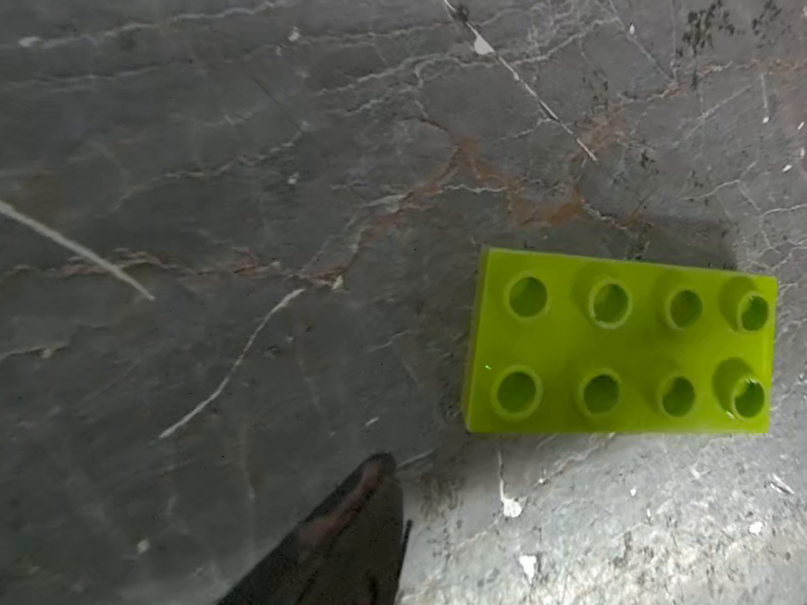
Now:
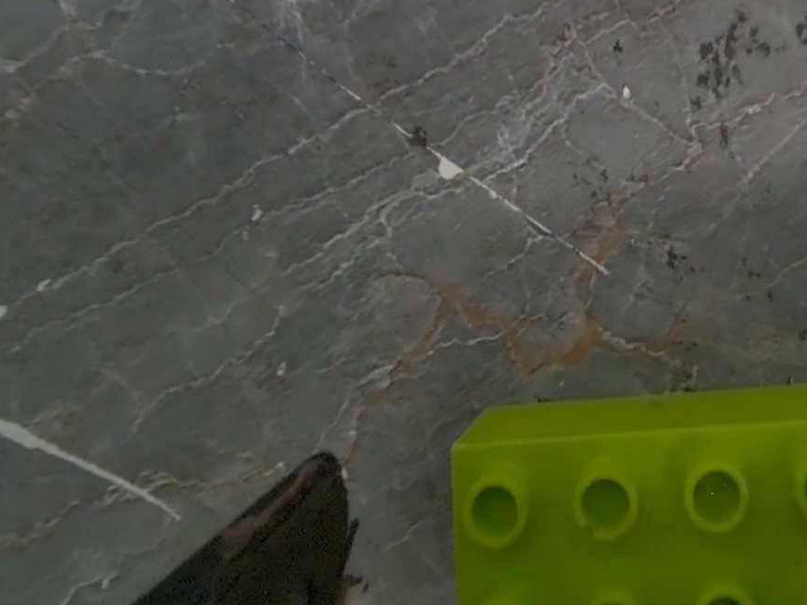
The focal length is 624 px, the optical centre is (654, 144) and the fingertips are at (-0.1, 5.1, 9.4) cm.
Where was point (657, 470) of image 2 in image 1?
[649, 285]
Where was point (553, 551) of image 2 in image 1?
[566, 332]
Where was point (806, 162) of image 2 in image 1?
[744, 115]
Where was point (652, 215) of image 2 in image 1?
[636, 124]
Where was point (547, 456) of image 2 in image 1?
[567, 265]
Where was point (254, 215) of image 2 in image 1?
[291, 35]
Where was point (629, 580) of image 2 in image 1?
[618, 360]
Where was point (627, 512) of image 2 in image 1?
[625, 311]
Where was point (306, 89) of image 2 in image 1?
out of view
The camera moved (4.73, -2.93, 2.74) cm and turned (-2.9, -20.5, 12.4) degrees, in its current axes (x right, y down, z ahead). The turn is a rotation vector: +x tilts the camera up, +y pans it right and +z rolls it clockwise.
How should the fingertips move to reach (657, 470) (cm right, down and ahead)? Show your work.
In image 1: (649, 285)
Lens distortion: small
Corrected for the turn = (649, 285) rotated by (2.9, 20.5, -12.4) degrees = (909, 233)
Parallax in x = 909 - 657 = 252 px
Pixels from centre = 909 - 654 = 255 px
Depth = (focal length * move right - pixels from centre * move ahead) / parallax = (624 * 4.73 - 255 * 2.74) / 252 = (2951.52 - 698.7) / 252 = 2252.82 / 252 = 8.9 cm
Right of the camera ≈ 0.0 cm
Down from the camera ≈ 4.4 cm
Offset = (right, down, depth) - fingertips = (0.0, 4.4, 8.9) - (-0.1, 5.1, 9.4) = (0.1, -0.7, -0.5) cm
Between the fingers? yes
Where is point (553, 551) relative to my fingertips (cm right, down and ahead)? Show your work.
In image 1: (566, 332)
Lens distortion: small
Corrected for the turn = (566, 332) rotated by (2.9, 20.5, -12.4) degrees = (830, 292)
Parallax in x = 830 - 553 = 277 px
Pixels from centre = 830 - 654 = 176 px
Depth = (focal length * move right - pixels from centre * move ahead) / parallax = (624 * 4.73 - 176 * 2.74) / 277 = (2951.52 - 482.24) / 277 = 2469.28 / 277 = 8.9 cm
Right of the camera ≈ -1.4 cm
Down from the camera ≈ 5.5 cm
Offset = (right, down, depth) - fingertips = (-1.4, 5.5, 8.9) - (-0.1, 5.1, 9.4) = (-1.3, 0.4, -0.5) cm
Between the fingers? yes
